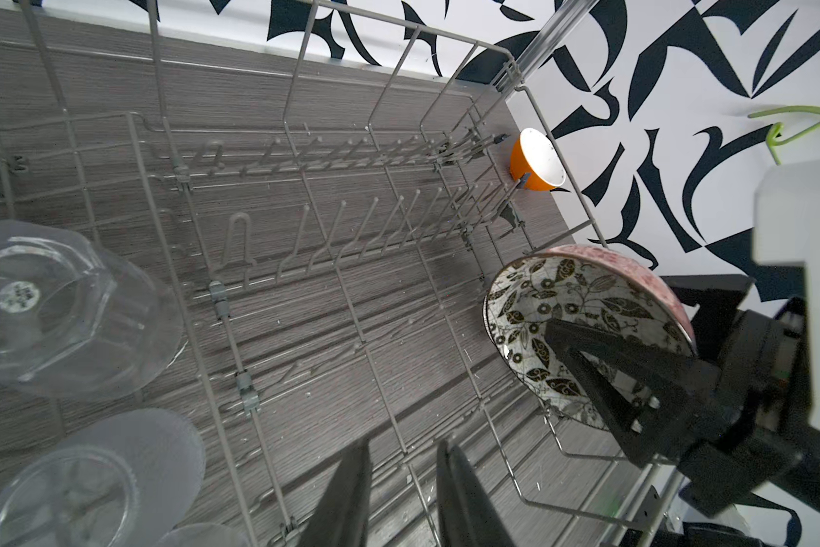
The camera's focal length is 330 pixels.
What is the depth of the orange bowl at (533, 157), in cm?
57.9
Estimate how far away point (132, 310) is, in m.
0.18
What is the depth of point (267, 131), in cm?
38.5
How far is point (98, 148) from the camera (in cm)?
28.4
